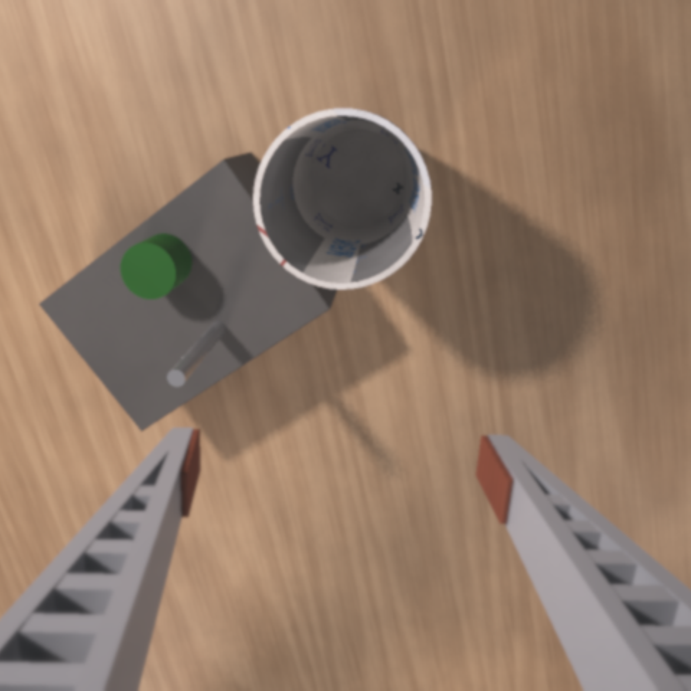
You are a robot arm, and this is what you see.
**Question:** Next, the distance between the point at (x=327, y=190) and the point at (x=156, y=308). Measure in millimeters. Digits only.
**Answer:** 97

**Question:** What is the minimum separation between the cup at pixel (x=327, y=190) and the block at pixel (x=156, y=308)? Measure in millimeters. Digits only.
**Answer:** 6

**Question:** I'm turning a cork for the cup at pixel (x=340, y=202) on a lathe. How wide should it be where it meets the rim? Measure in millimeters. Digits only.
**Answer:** 56

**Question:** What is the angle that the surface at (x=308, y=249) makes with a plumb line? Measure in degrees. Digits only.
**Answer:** 2

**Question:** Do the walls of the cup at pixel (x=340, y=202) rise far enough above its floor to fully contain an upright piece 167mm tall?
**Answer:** No

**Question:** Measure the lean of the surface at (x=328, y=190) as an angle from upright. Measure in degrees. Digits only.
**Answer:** 90

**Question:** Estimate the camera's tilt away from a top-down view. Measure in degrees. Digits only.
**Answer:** 20

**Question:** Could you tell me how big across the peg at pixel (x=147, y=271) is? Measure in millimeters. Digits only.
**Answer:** 23

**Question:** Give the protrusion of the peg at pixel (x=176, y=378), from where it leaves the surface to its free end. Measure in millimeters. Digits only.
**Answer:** 59

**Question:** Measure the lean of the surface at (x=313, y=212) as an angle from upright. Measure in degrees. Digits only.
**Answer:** 9

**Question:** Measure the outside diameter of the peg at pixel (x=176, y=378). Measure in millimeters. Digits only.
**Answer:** 7

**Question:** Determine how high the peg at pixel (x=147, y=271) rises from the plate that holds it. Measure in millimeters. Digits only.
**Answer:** 22

